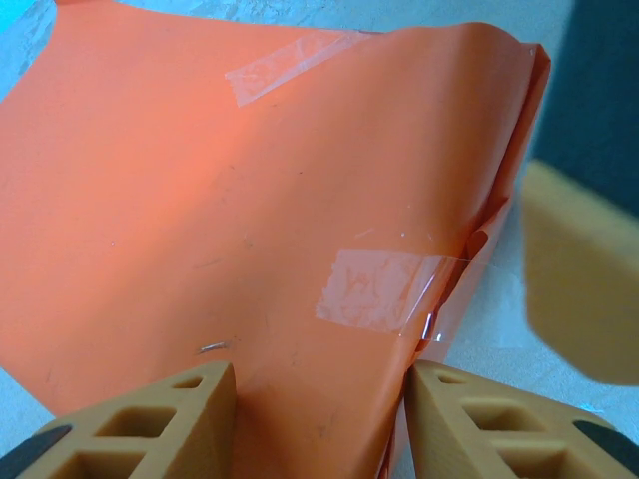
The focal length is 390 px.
Query: What is the Euclidean distance between the point at (483,342) and the point at (553,46) in cm? Number only.
Result: 14.8
Query: What is the Euclidean distance between the point at (233,73) and the point at (34,40) in cm? Number only.
Result: 36.3
Query: What is the Euclidean distance between the point at (432,331) and the point at (501,245) in cm? Number only.
Result: 9.0
Query: Please tell me the depth of the point at (483,342) as seen from the camera. In cm, please. Number only.
Result: 14.5
